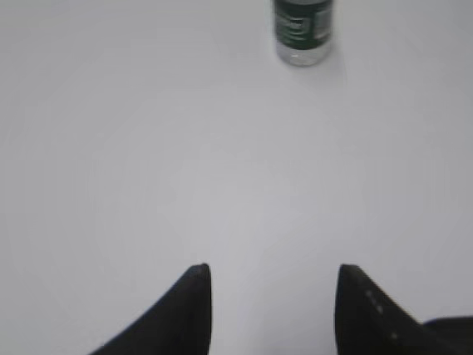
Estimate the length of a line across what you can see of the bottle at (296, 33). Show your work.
Real span: about 5.3 cm
Edges: (275, 33), (331, 33)
Span in pixels = 331 - 275 = 56 px
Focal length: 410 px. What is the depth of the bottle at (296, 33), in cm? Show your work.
Distance = focal length * real span / span in pixels = 410 * 5.3 / 56 = 38.8 cm
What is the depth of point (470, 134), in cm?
37.6
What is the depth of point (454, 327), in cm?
30.4
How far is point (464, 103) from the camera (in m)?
0.392
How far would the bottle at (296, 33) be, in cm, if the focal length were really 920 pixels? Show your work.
Distance = focal length * real span / span in pixels = 920 * 5.3 / 56 = 87.1 cm
